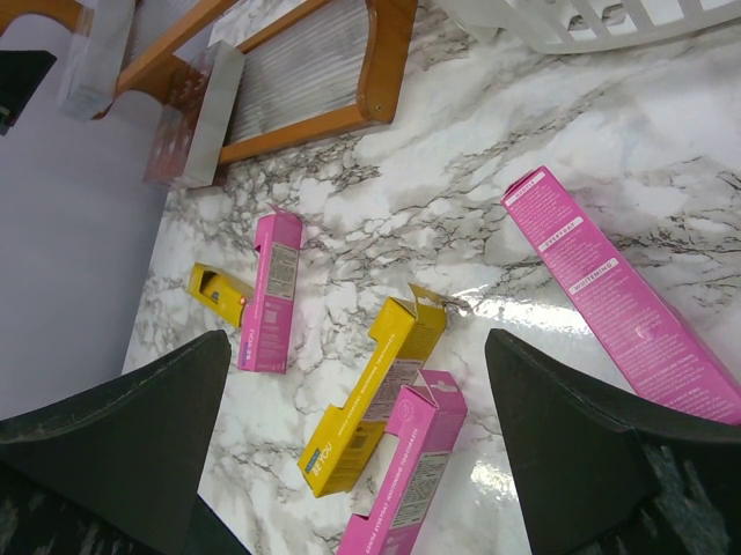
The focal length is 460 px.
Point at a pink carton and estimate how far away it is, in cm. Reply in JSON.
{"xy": [665, 361], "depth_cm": 19.8}
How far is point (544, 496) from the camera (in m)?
0.10
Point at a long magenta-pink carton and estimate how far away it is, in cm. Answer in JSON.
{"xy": [269, 312], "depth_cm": 44.4}
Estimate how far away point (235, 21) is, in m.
0.76
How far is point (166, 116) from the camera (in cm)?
70.2
